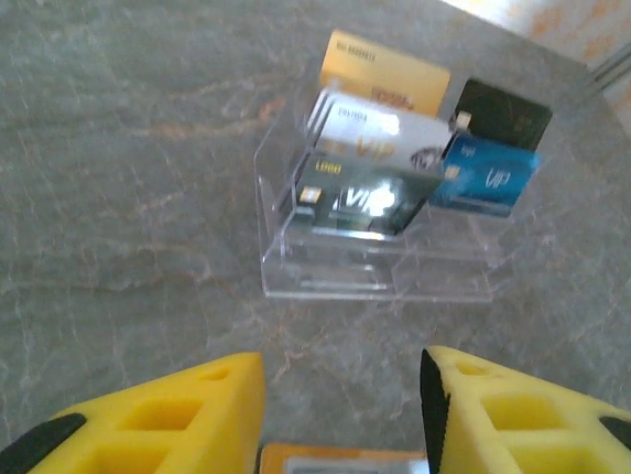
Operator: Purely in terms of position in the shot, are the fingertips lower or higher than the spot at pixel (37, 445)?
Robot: higher
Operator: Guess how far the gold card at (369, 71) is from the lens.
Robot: 24.7 cm
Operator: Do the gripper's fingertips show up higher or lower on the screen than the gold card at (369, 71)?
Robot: lower
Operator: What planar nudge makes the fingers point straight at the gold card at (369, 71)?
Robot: 1.5 cm right; 3.6 cm up
